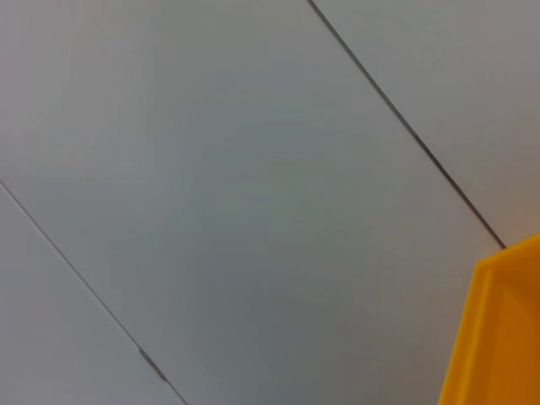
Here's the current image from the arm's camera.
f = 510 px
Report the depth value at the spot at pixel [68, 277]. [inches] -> 23.3
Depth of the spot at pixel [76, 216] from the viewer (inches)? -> 21.5
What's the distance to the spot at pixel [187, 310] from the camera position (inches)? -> 20.9
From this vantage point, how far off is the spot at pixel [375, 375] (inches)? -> 18.2
